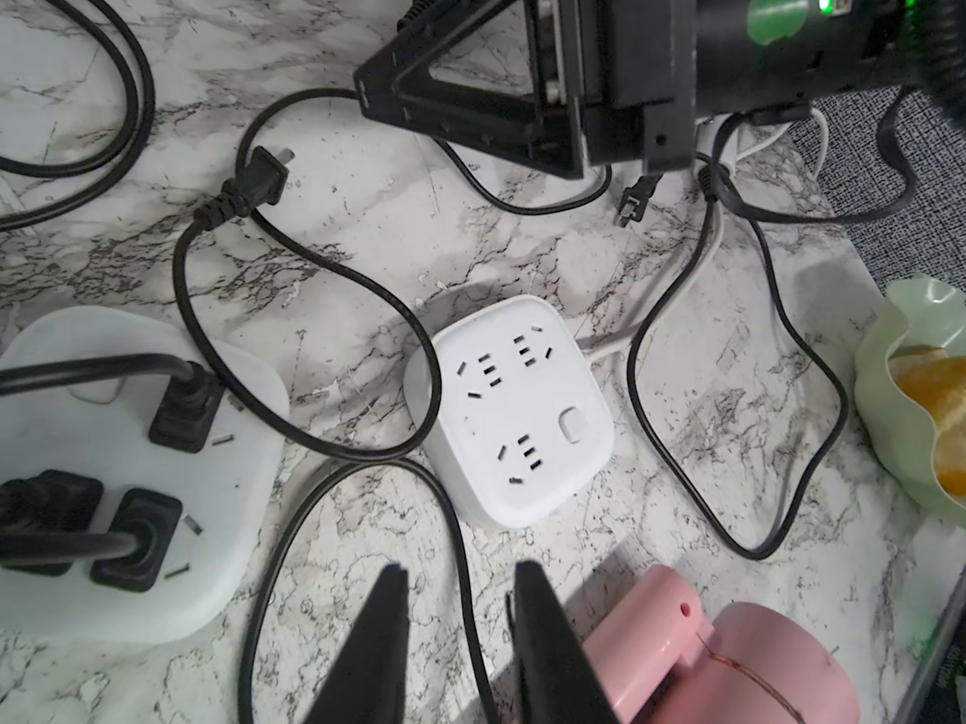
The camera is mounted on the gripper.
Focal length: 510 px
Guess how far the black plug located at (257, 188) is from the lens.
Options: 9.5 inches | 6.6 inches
9.5 inches
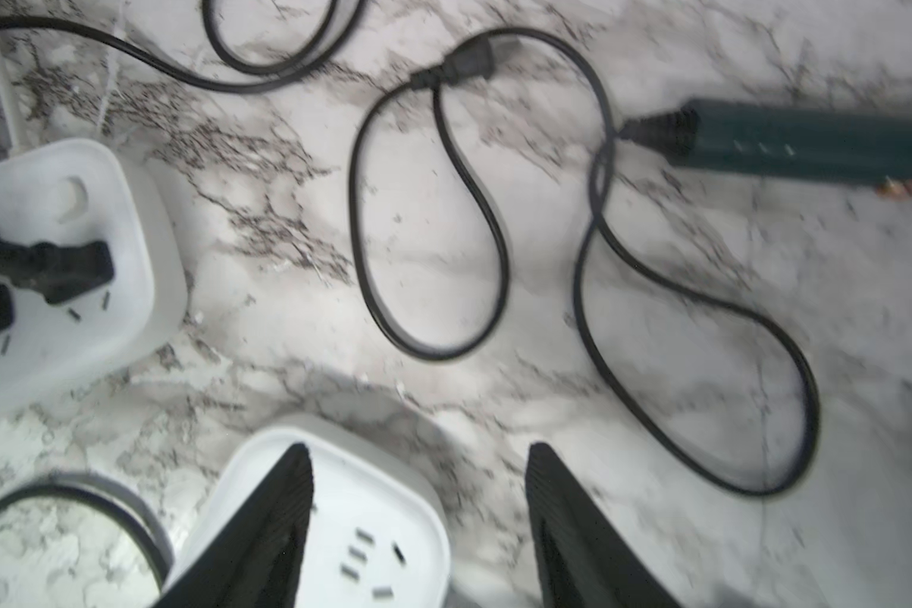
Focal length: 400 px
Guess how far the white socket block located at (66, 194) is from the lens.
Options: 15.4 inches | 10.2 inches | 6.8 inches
6.8 inches
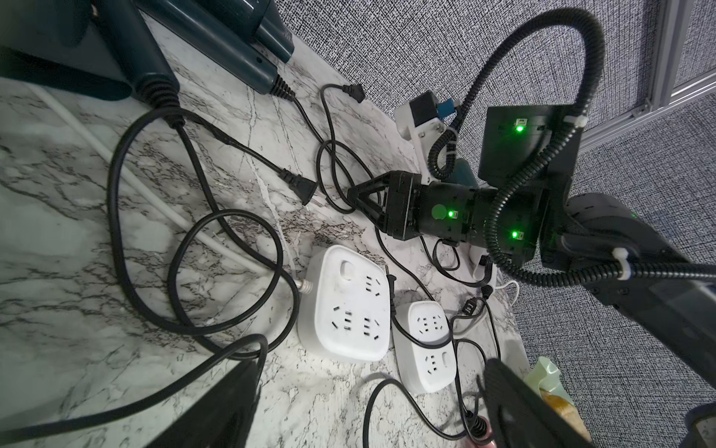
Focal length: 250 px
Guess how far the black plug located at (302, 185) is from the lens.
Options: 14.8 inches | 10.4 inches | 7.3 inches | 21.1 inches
10.4 inches
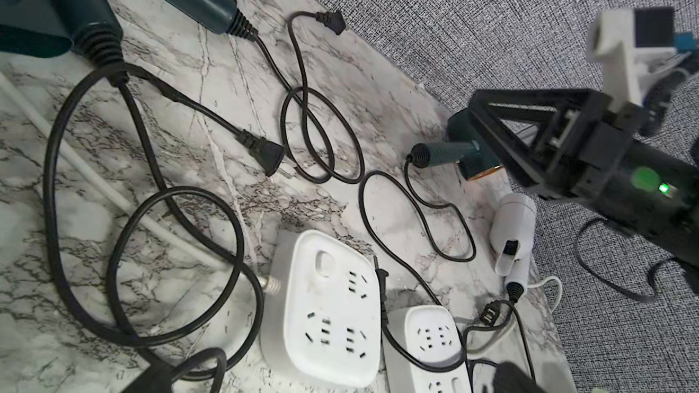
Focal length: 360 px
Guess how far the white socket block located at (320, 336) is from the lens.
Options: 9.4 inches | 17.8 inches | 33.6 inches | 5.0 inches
9.4 inches
